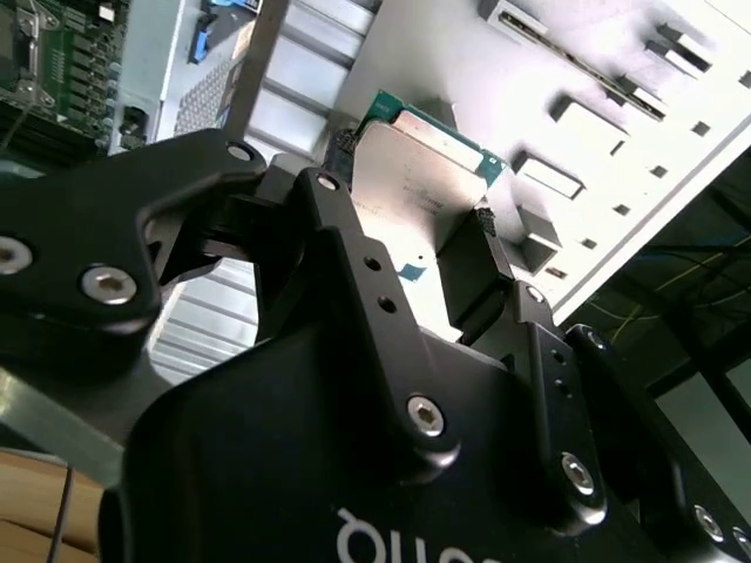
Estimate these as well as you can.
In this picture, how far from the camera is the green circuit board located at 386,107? 13.8 centimeters.
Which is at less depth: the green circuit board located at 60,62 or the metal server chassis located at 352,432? The metal server chassis.
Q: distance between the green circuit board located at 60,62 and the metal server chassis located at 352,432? 36.4 centimeters.
